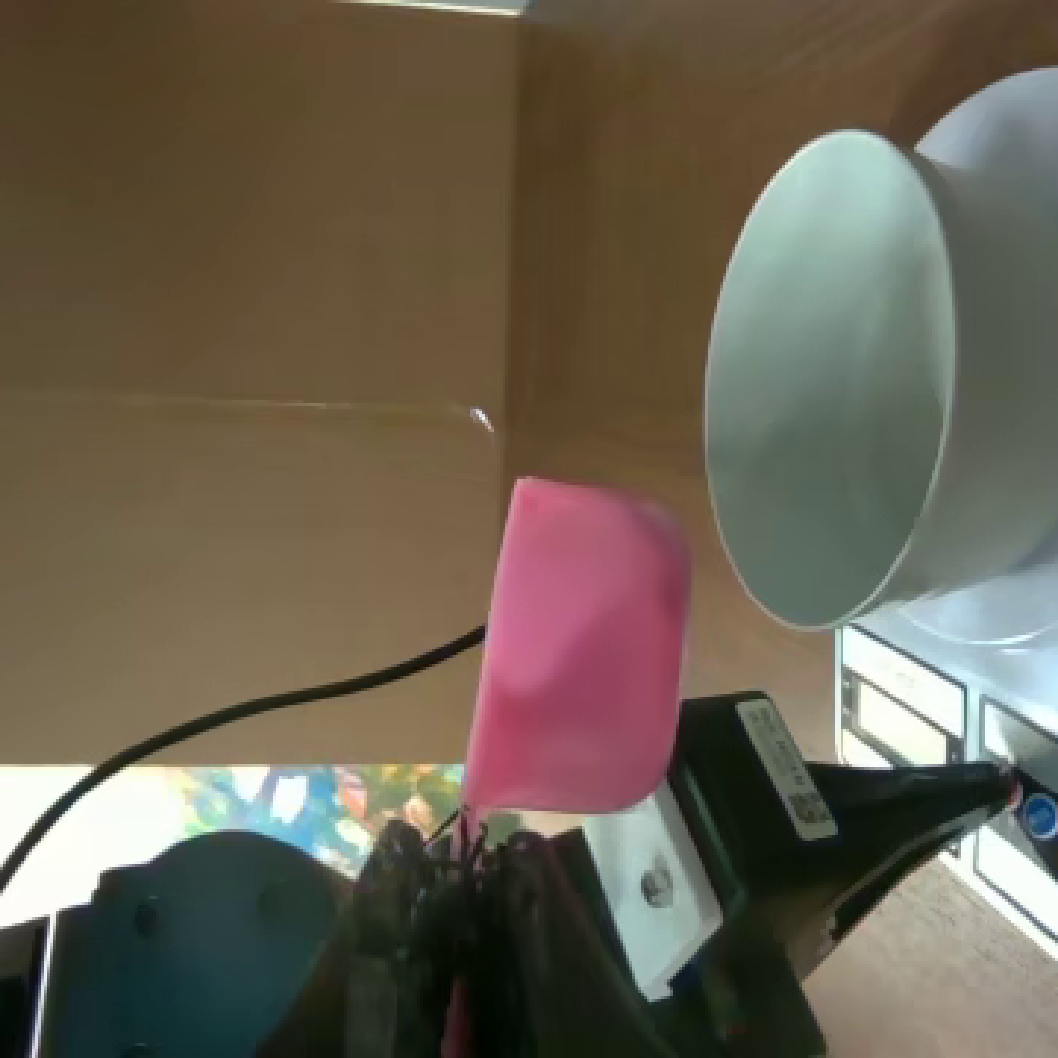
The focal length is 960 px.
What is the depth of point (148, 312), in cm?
97.8
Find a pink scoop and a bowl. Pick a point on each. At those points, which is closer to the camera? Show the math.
Pink scoop: at (580, 686), depth ~ 10.3 cm
Bowl: at (906, 357), depth ~ 26.6 cm
Comparison: 10.3 < 26.6
Answer: pink scoop
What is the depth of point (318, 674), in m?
1.07
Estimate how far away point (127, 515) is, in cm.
100.8
